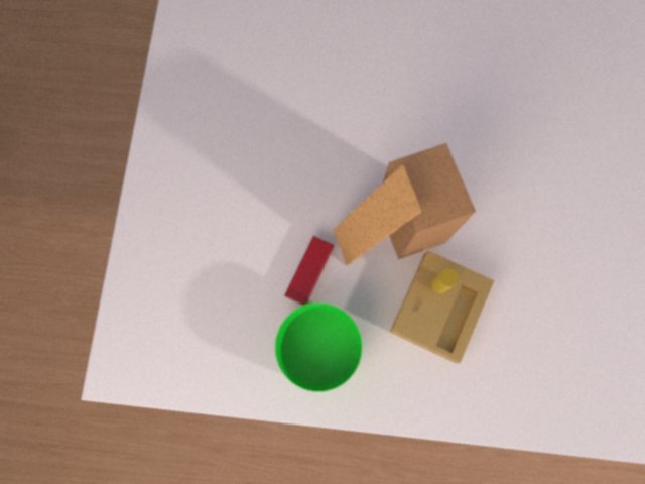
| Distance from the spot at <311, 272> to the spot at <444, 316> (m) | 0.181 |
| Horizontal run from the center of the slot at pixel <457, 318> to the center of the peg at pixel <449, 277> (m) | 0.048 |
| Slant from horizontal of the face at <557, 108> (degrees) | 0 |
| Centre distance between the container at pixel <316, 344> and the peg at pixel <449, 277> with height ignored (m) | 0.176 |
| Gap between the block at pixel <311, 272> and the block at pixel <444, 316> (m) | 0.115 |
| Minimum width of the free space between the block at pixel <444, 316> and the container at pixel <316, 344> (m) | 0.044 |
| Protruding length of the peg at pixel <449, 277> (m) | 0.058 |
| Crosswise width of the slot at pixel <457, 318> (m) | 0.022 |
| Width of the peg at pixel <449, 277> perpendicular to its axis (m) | 0.022 |
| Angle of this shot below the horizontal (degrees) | 77 |
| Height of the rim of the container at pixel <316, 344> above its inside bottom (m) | 0.057 |
